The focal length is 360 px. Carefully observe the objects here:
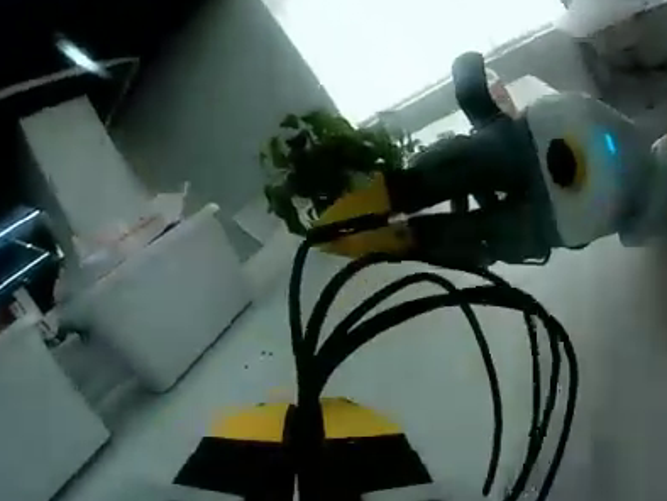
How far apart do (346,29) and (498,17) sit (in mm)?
1041

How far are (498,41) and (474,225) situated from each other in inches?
88.08

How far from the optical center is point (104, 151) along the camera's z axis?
2.502 meters

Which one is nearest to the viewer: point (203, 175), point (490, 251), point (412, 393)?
point (490, 251)

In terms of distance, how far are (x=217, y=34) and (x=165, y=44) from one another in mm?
715

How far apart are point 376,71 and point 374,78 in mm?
50

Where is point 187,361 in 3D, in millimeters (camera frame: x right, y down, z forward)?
(-263, 207, 595)

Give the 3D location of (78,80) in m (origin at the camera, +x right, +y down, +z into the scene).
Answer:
(-2.288, -1.514, 2.352)

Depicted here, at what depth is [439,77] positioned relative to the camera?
2047 millimetres

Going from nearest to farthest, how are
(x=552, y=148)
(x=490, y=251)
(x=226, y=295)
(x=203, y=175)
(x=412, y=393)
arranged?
(x=552, y=148), (x=490, y=251), (x=412, y=393), (x=226, y=295), (x=203, y=175)

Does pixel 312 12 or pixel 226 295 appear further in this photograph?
pixel 312 12

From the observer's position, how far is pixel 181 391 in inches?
19.38

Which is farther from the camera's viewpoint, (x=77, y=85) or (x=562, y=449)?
(x=77, y=85)

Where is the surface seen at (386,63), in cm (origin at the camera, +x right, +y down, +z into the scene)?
(37.6, -123.7, 214.1)

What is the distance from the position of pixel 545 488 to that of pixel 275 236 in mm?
1233

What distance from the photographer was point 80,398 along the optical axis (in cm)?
49.7

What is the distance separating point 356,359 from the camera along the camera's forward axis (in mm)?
335

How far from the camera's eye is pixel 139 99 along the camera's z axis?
3.238 metres

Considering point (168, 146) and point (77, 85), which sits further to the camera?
point (168, 146)

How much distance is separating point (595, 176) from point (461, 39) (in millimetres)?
2260

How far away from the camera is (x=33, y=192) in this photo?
2337 millimetres

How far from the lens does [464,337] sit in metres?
0.273

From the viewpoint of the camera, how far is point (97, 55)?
2269 millimetres
